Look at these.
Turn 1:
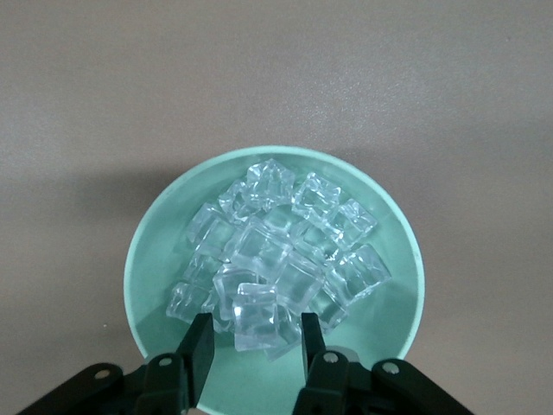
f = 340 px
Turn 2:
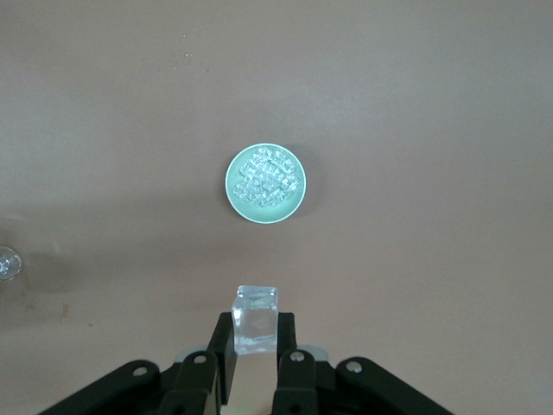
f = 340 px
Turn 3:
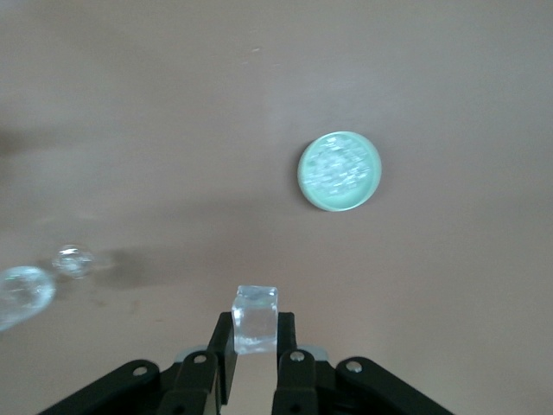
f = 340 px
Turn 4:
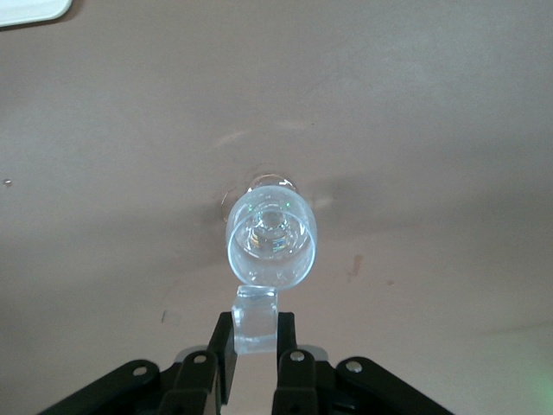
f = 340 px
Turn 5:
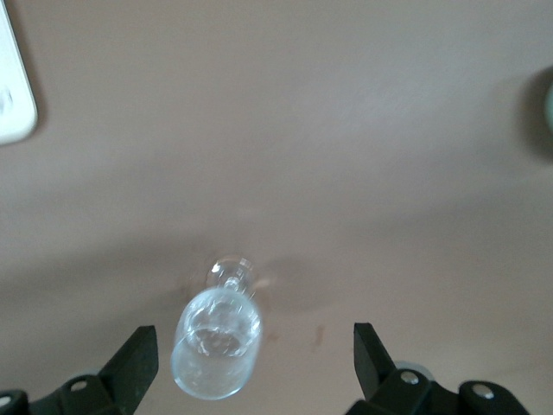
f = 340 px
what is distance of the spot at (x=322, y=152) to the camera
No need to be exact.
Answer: The distance between the lens and the spot at (x=322, y=152) is 44 cm.
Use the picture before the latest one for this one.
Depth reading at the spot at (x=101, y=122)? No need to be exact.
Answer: The z-distance from the camera to the spot at (x=101, y=122) is 41 cm.
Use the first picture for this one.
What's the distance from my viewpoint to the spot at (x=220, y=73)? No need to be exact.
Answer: The distance from the camera to the spot at (x=220, y=73) is 18 cm.
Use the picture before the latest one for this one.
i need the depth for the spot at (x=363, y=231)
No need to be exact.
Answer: The spot at (x=363, y=231) appears at a camera distance of 44 cm.
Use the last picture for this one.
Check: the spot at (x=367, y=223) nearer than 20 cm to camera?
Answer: Nope
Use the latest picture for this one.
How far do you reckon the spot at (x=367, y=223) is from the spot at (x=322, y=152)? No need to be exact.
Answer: The Euclidean distance from the spot at (x=367, y=223) to the spot at (x=322, y=152) measures 11 cm.
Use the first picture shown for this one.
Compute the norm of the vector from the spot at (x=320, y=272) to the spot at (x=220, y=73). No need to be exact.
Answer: The actual distance between the spot at (x=320, y=272) and the spot at (x=220, y=73) is close to 12 cm.
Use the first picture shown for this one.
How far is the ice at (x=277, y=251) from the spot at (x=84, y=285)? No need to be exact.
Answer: Measured point to point, the ice at (x=277, y=251) and the spot at (x=84, y=285) are 13 cm apart.
